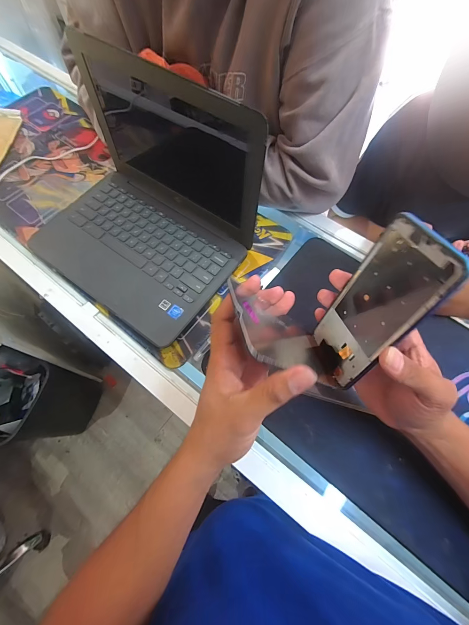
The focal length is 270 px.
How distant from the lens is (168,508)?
0.802 feet

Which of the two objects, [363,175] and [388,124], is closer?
[388,124]

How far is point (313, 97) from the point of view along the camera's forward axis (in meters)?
0.357

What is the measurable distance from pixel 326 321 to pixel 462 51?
0.545m

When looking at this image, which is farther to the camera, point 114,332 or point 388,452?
point 114,332

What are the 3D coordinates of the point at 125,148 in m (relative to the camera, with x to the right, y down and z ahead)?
(-0.225, -0.339, 0.570)

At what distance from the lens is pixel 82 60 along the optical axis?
0.361 metres

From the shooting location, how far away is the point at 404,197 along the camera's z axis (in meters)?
0.482

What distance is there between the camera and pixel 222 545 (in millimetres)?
310

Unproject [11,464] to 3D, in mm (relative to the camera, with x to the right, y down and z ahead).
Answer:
(-975, 667, 1202)

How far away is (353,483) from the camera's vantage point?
0.325 m

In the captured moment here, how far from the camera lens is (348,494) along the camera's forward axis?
32.1cm

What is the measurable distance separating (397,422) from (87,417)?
4.728 ft

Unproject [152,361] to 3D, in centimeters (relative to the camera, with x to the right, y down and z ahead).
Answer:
(-11.4, 6.7, 37.9)

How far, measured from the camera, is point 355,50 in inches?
12.99

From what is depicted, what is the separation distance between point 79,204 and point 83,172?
101 mm

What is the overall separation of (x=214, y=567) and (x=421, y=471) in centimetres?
25.6

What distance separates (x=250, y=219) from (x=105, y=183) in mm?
299

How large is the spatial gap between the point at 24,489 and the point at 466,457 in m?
1.605

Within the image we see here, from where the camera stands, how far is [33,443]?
1.249 m

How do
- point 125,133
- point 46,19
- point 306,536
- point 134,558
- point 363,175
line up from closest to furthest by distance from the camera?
point 134,558
point 306,536
point 363,175
point 125,133
point 46,19

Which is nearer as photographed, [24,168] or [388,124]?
[388,124]

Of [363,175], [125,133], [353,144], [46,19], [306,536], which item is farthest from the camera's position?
[46,19]
